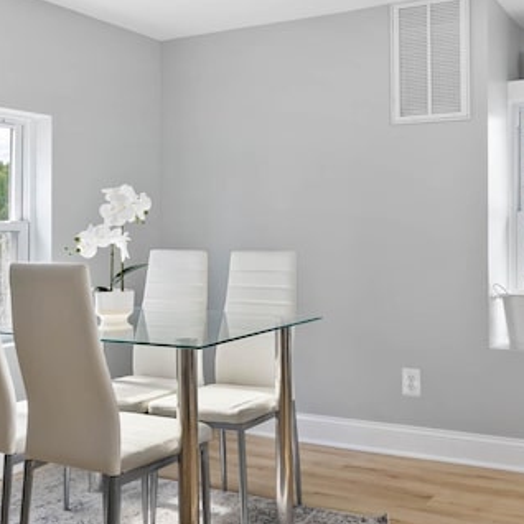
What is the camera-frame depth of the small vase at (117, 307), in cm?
290.8
